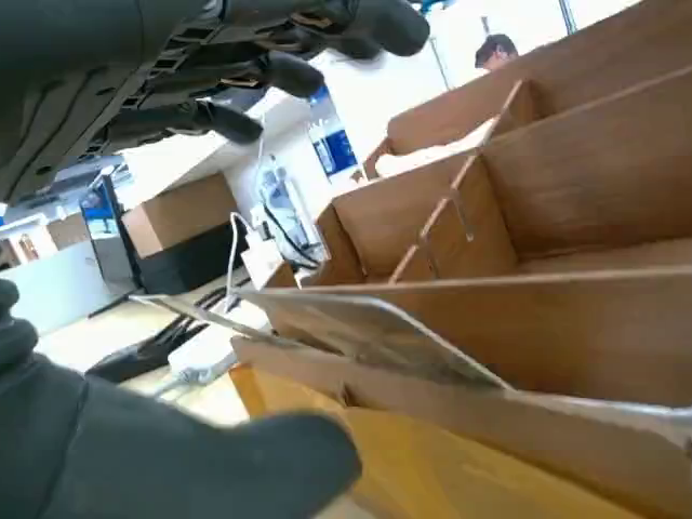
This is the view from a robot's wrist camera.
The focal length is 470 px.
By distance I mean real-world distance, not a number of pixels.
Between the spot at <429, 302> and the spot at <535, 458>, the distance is 5.6 centimetres.
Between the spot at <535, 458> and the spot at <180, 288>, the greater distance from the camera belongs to the spot at <180, 288>.
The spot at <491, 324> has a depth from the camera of 13.3 centimetres.
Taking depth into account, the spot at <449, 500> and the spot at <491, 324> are 4.9 centimetres apart.
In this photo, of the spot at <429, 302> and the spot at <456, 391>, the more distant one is the spot at <429, 302>.
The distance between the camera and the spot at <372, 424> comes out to 14.6 centimetres.
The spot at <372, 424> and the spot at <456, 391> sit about 4.5 centimetres from each other.
